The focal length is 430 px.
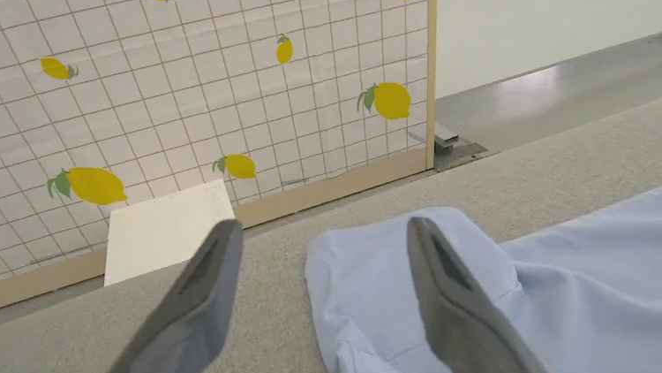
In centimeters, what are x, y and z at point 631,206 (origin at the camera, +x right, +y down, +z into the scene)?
(22.5, 1.5, 33.1)

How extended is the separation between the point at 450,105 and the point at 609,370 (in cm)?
112.4

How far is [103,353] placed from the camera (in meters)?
0.281

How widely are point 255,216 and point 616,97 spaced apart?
3.395 ft

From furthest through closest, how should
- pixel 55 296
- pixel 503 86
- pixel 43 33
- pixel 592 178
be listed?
pixel 503 86 → pixel 55 296 → pixel 43 33 → pixel 592 178

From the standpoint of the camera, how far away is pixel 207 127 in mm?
788

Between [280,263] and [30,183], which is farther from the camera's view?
[30,183]

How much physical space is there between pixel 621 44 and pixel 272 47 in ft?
3.731

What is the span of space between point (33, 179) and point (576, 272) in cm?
80.4

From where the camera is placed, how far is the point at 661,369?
0.740 ft

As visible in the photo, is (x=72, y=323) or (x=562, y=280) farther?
(x=72, y=323)

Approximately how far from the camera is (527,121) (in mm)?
1183

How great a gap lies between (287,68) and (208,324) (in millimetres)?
749

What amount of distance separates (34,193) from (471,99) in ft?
3.727

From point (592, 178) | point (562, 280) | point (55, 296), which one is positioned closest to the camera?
point (562, 280)

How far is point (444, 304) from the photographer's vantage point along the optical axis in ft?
0.281

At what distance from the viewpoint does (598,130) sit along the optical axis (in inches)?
17.70

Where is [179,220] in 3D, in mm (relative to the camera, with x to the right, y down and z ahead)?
(-273, 60, 759)

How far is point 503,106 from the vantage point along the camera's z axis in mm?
1265

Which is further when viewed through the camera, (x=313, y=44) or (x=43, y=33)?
(x=313, y=44)

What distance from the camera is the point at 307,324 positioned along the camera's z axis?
27.8 cm

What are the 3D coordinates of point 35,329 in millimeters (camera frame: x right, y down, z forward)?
(-232, 112, 317)

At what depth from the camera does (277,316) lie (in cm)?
28.7
